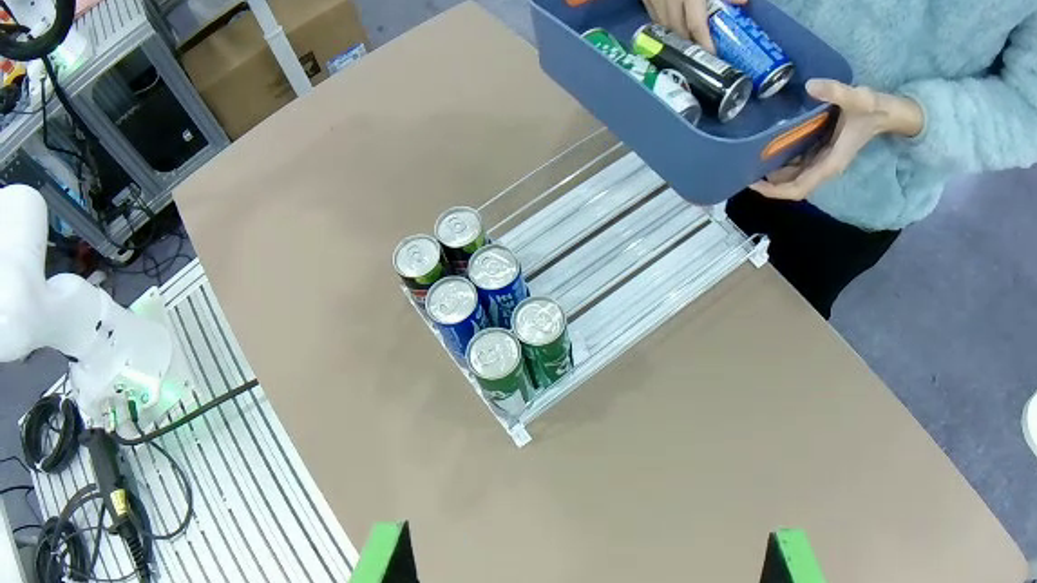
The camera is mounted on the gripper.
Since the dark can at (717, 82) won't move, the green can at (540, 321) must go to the right in the image to meet it.
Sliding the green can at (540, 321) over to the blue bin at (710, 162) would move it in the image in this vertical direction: up.
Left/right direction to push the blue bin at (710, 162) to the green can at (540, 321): left.
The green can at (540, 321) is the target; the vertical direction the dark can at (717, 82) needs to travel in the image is down.
